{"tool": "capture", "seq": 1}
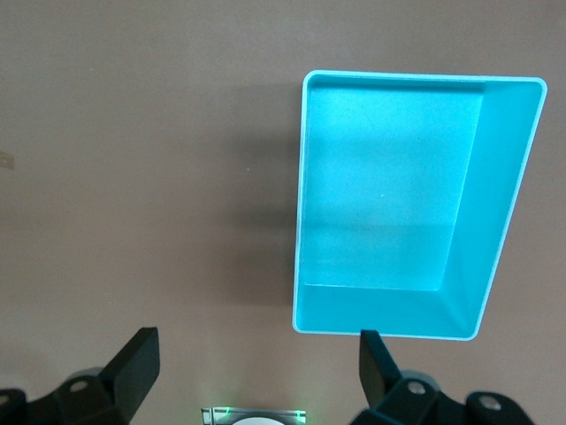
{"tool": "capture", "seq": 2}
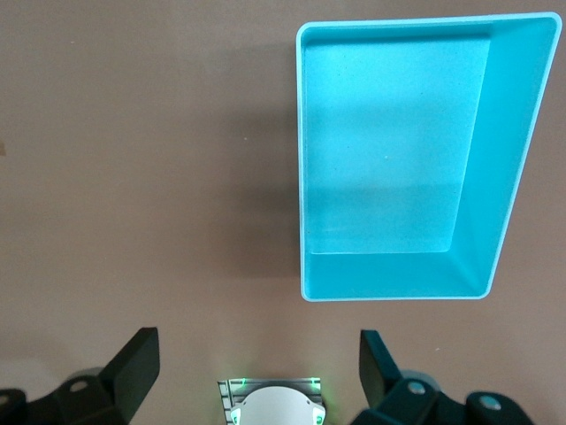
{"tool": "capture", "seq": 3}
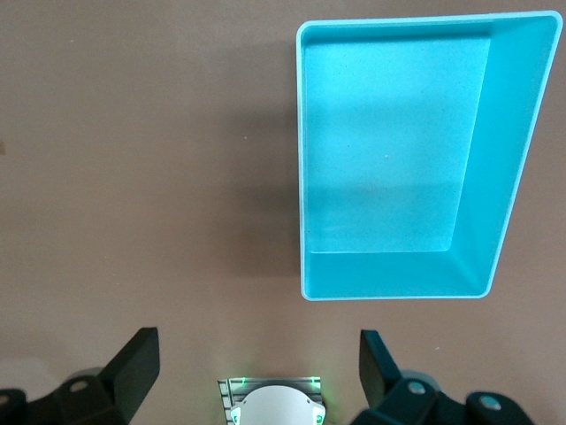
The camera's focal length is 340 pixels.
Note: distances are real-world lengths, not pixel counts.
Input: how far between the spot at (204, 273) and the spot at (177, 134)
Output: Around 222 mm
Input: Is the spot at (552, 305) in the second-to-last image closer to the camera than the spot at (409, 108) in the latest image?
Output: Nope
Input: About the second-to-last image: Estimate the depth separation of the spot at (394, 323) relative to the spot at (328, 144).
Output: Around 126 mm
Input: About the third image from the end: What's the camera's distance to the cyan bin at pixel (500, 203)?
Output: Around 392 mm
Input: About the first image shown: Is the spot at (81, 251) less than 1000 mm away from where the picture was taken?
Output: Yep
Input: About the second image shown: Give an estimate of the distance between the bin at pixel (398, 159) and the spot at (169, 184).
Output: Around 321 mm
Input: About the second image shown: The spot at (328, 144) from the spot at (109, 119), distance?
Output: Around 293 mm
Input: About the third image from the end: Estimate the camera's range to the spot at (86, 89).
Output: Around 446 mm
